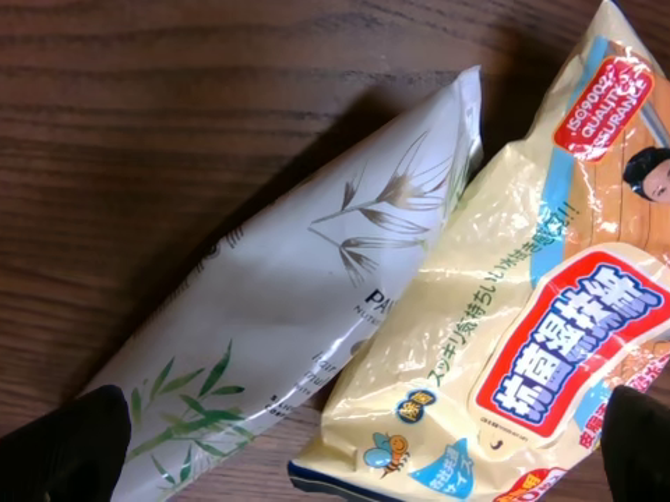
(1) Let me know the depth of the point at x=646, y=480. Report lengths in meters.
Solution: Looks like 0.077 m.
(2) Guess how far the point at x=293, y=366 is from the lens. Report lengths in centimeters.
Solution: 14.8 cm from the camera.
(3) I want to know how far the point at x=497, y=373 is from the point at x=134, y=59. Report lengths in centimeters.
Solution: About 18.1 cm apart.
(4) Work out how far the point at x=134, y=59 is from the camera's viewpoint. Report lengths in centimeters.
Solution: The point at x=134, y=59 sits about 16.2 cm away.
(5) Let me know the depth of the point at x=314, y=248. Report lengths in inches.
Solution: Looks like 5.6 in.
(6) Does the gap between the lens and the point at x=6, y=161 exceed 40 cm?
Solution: no
